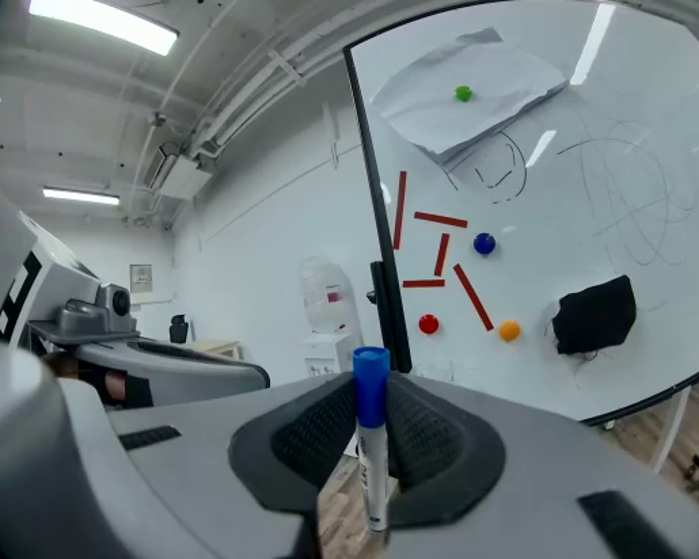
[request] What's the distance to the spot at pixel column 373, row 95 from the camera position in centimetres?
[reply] 30.9 cm
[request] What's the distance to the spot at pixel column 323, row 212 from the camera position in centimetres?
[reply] 153.6 cm
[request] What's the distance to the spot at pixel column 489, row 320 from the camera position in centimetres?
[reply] 24.6 cm
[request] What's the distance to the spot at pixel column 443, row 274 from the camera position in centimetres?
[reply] 28.0 cm
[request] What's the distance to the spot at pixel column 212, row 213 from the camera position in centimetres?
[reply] 261.0 cm
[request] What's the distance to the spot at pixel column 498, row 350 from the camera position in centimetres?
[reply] 23.9 cm
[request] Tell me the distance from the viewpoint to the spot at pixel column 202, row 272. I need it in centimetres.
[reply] 277.0 cm
